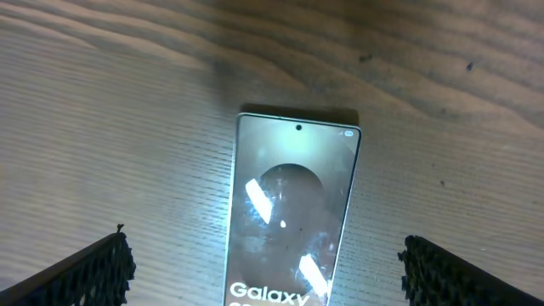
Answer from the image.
Question: Looking down the gripper's axis, how far ahead of the tips is the phone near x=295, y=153?
Answer: 85 mm

Question: Can you see if the phone is left of the fingertips? True or false?
Answer: false

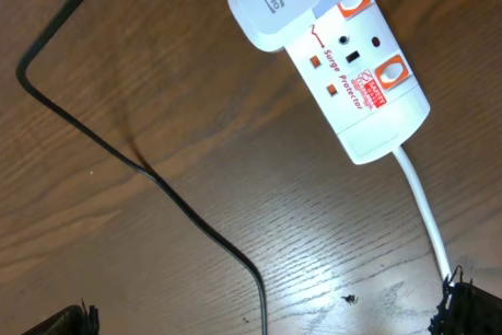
Question: Looking down the gripper's axis, how far ahead of the tips is the white adapter near x=333, y=33?
Answer: 188 mm

Question: Can you see if the white adapter near x=333, y=33 is left of the fingertips? True or false?
Answer: false

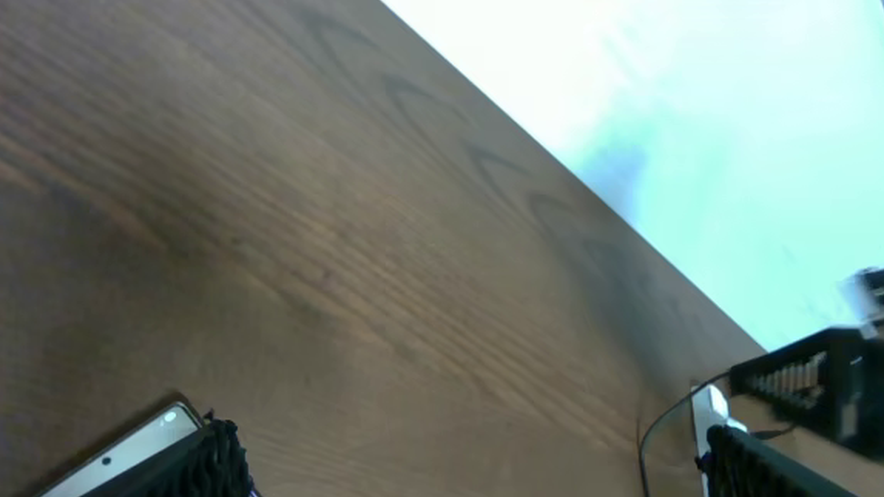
Question: Looking down the gripper's axis, how far ahead of the tips is the phone?
Answer: 92 mm

Question: Can you see if the phone is left of the fingertips? True or false?
Answer: true

